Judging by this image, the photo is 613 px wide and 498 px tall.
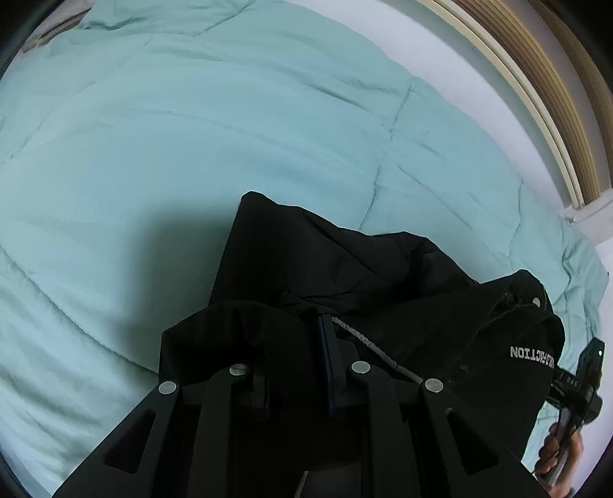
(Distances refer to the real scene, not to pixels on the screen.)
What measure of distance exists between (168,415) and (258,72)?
1.121 feet

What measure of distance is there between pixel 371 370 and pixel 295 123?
24.6cm

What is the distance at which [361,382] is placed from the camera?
73 millimetres

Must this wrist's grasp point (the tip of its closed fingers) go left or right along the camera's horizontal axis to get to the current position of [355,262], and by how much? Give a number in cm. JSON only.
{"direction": "right", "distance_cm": 4.1}

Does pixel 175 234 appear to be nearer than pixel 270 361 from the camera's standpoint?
No

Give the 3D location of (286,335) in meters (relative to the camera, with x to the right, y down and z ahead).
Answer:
(-0.008, 0.035, 0.105)

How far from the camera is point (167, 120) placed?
0.164 metres

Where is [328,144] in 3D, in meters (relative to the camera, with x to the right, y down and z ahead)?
(0.030, -0.130, 0.244)

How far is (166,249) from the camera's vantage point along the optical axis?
0.146m

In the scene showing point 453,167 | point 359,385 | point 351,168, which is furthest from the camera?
point 453,167

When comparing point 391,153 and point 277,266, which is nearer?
point 277,266

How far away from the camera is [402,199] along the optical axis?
25.9 centimetres

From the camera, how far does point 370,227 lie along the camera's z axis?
228 millimetres

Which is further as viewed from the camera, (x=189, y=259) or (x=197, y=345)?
(x=189, y=259)

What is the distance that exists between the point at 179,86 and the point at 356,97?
0.244 m

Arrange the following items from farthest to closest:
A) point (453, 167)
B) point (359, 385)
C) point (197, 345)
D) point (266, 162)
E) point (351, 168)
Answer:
point (453, 167) → point (351, 168) → point (266, 162) → point (197, 345) → point (359, 385)

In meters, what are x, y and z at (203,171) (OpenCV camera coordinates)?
(-0.079, -0.071, 0.169)

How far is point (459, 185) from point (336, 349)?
37.1cm

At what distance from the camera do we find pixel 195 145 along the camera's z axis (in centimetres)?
17.0

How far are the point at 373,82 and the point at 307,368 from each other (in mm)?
423

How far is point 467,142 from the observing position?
349 millimetres

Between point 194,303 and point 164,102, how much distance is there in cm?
20.0

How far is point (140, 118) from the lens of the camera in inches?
6.01

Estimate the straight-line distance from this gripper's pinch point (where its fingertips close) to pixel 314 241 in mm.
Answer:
61

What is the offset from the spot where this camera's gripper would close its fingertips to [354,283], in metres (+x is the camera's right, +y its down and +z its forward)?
(0.042, -0.016, 0.057)

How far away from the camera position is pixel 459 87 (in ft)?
1.220

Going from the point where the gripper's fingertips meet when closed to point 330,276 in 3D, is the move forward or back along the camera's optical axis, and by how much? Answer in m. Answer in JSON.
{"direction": "forward", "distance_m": 0.047}
